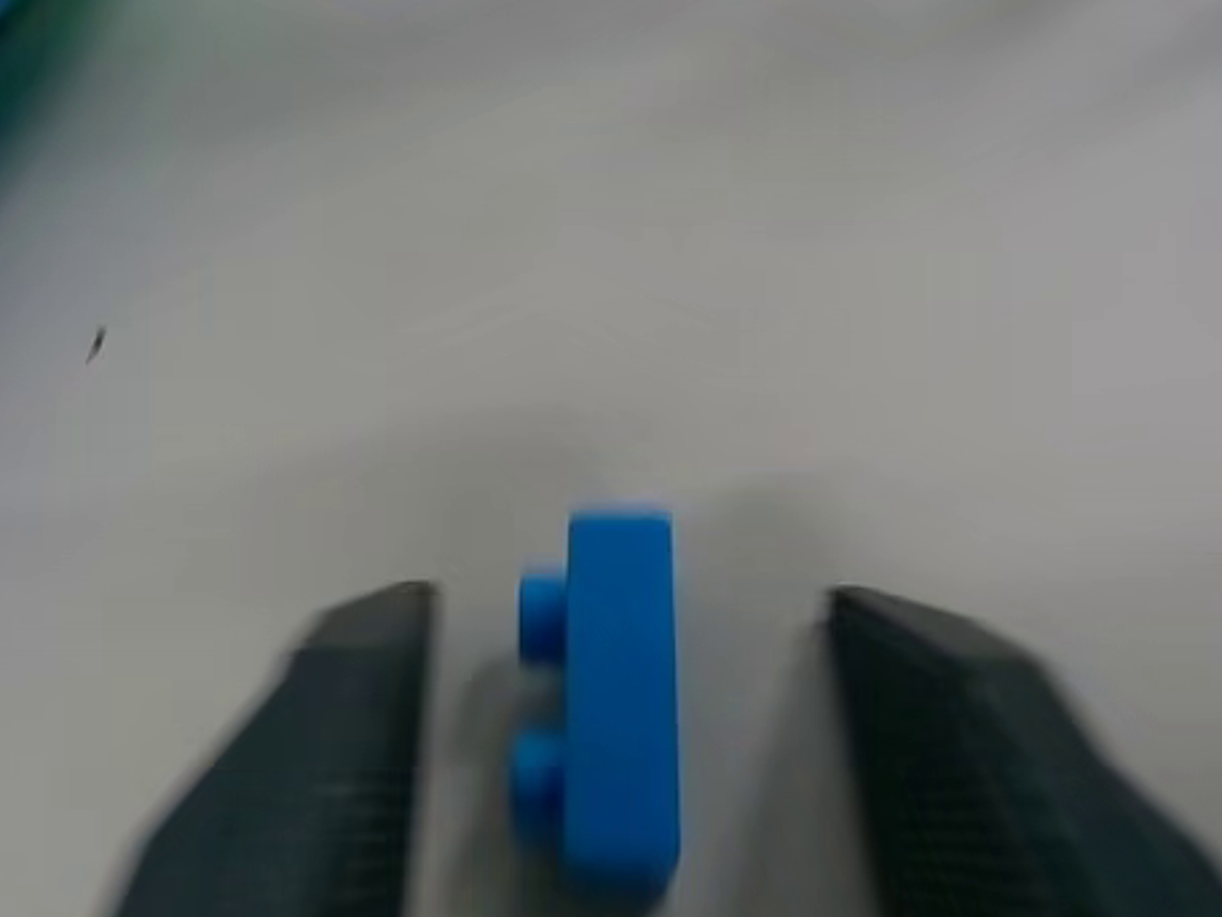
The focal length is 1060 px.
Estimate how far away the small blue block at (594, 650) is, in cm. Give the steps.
Actual size: about 3.4 cm
Edge pixels: (594, 510), (594, 888)
Size in the image = 888 - 510 = 378 px
Depth = focal length * actual size / size in the image = 1060 * 3.4 / 378 = 9.5 cm
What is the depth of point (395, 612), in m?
0.099
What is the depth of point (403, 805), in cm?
9.0
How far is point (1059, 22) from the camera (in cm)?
13.9
